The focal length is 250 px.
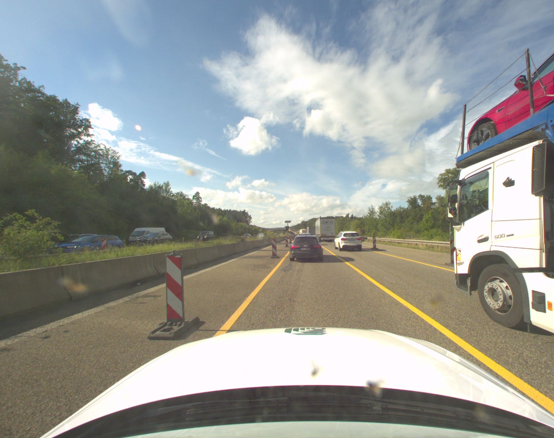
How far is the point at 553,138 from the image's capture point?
2.82 metres

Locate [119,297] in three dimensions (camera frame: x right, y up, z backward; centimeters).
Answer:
(-383, -193, -657)

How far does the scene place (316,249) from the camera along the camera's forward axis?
42.5 ft

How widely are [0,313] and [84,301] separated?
1398 millimetres

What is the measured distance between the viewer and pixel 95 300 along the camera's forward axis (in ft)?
21.0

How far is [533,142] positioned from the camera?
307 centimetres

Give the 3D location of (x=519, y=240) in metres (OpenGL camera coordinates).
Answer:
(3.46, -0.29, -3.25)

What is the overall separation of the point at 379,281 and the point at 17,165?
32900 mm

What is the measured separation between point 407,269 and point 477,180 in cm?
601

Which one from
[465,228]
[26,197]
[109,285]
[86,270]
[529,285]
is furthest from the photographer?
[26,197]

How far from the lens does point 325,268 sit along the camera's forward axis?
10.6 metres

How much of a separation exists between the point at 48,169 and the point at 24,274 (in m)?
31.6

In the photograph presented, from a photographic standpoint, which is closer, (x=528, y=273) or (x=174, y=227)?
(x=528, y=273)

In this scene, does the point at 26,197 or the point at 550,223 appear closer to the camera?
the point at 550,223

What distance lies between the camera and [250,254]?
1887 cm

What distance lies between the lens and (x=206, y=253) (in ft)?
48.6

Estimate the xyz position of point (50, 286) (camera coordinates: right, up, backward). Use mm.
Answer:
(-4994, -1499, -6142)

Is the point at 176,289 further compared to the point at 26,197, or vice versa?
the point at 26,197

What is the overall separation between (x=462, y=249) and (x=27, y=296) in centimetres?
886

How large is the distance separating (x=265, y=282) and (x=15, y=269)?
556cm

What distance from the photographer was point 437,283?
6773mm

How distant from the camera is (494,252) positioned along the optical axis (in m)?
3.67

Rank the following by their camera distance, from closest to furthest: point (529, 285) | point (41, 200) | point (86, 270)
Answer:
1. point (529, 285)
2. point (86, 270)
3. point (41, 200)
